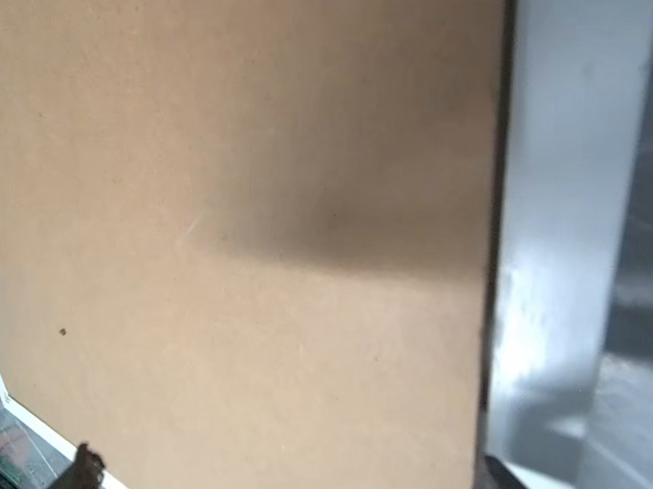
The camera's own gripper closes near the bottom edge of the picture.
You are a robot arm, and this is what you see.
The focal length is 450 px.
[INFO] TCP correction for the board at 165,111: 3.4 centimetres left and 5.4 centimetres up
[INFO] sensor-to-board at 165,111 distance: 13.8 centimetres
